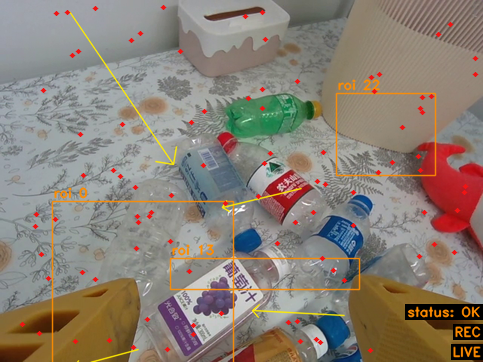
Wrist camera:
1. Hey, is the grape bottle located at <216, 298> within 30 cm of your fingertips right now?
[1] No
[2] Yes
2
